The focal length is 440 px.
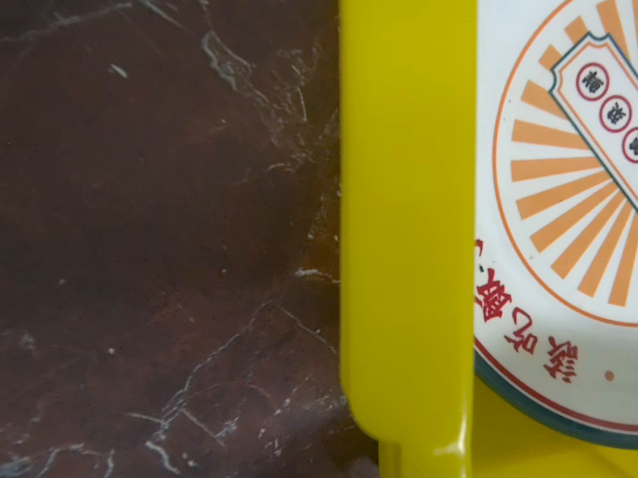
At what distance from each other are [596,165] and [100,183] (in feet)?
0.554

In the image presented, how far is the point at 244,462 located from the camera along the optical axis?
0.164 m

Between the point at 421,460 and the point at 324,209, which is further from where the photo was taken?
the point at 324,209

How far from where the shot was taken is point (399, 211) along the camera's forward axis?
0.064 m

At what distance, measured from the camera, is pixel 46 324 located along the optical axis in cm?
15.8

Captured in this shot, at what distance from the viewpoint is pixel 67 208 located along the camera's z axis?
15.7cm

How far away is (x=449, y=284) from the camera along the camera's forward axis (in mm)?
63

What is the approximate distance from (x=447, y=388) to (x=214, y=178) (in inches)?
4.51

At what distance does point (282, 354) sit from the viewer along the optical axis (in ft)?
0.533

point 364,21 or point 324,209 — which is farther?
point 324,209

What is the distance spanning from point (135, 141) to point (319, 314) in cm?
7.7

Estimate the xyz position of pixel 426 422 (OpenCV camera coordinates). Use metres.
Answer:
(0.017, 0.027, 0.066)

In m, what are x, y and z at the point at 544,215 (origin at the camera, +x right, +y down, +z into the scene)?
(0.084, -0.008, 0.149)

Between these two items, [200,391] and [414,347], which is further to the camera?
[200,391]

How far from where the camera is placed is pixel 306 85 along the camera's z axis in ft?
0.519

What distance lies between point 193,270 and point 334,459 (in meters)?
0.082

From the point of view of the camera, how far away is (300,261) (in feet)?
0.529

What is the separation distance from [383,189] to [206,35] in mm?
115

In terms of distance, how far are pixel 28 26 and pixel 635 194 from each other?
0.205 meters

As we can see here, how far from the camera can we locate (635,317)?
14.8 centimetres

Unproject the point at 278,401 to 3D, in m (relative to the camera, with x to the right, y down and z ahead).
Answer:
(-0.013, 0.055, 0.163)
